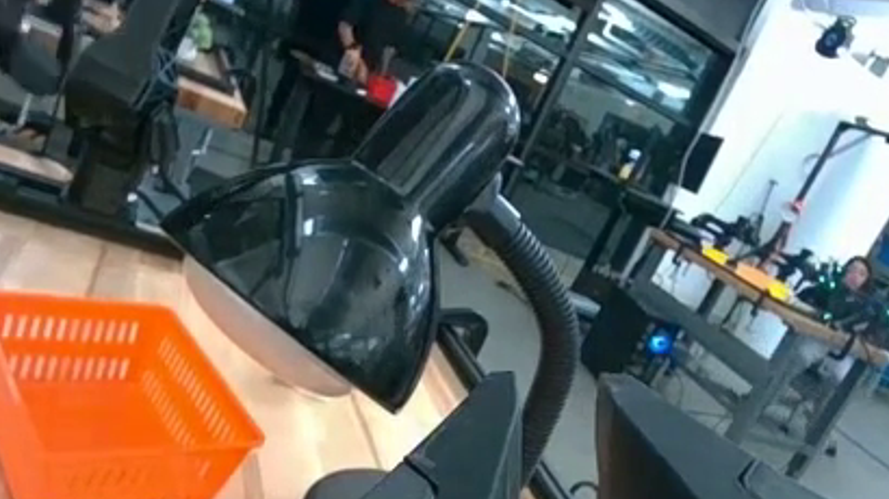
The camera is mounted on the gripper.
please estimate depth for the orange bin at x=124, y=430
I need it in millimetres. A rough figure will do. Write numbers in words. Four hundred sixteen millimetres
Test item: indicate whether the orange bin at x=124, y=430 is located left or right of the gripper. Left
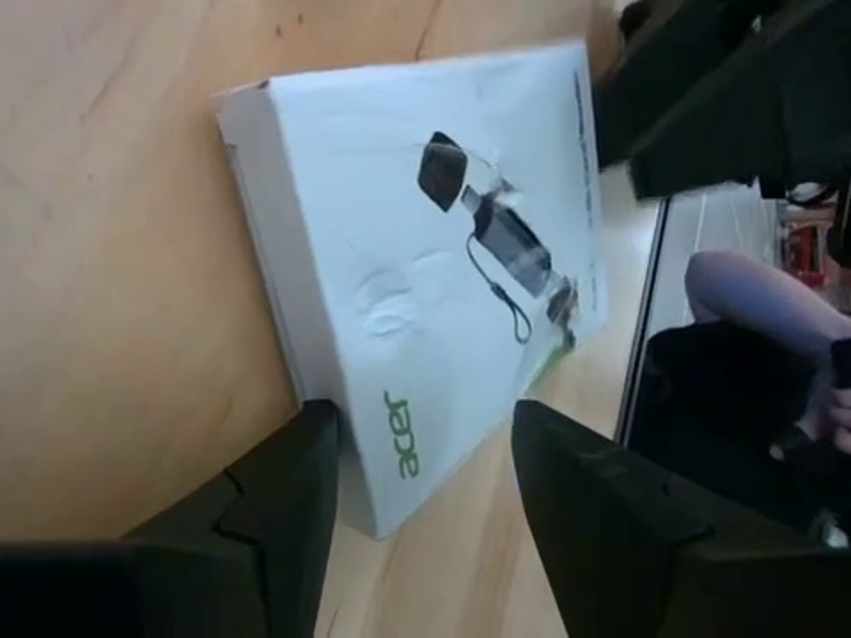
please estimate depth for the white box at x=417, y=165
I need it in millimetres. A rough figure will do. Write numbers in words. Ninety-seven millimetres
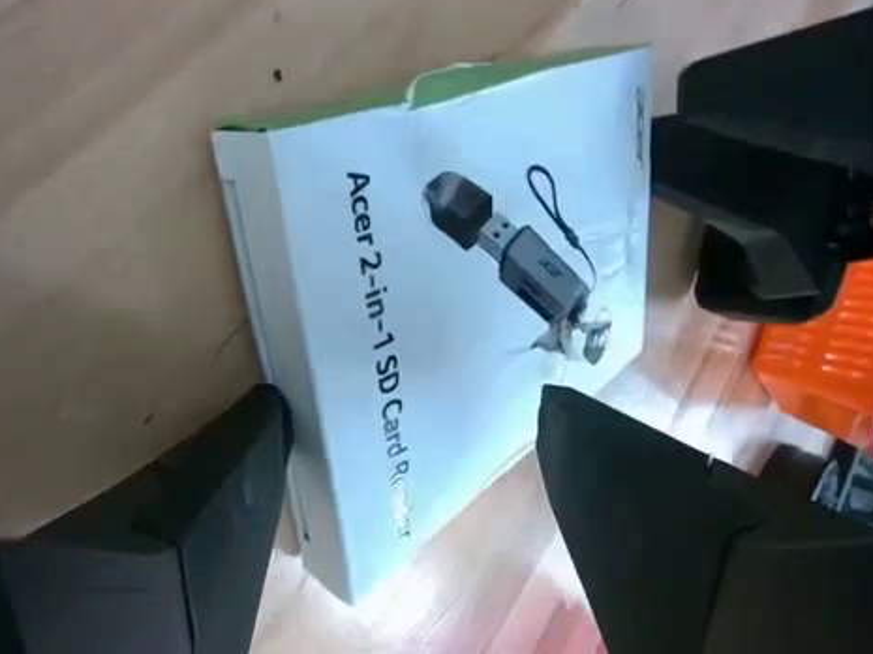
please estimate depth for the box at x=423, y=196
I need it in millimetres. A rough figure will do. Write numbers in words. Ninety-five millimetres
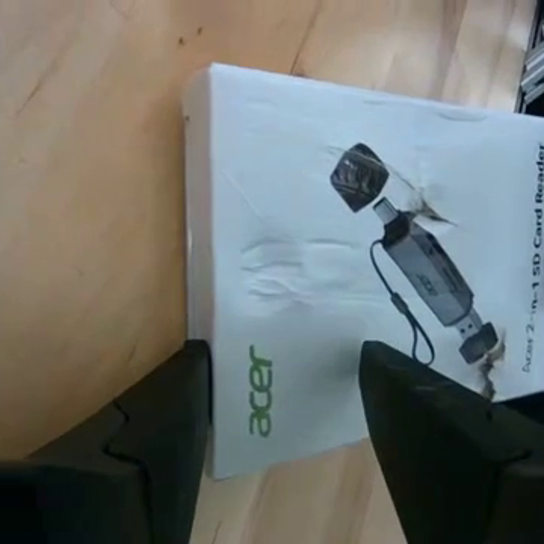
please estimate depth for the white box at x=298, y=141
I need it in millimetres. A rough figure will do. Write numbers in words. Ninety-six millimetres
